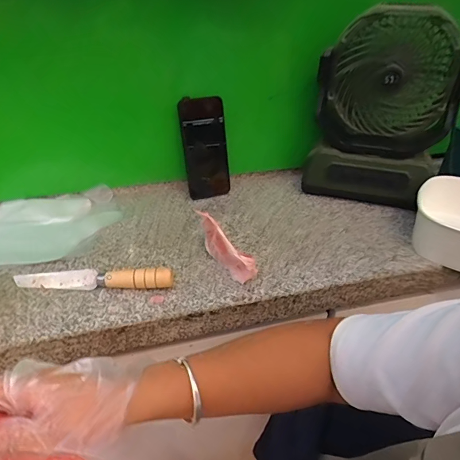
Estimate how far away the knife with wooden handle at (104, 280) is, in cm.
50.1
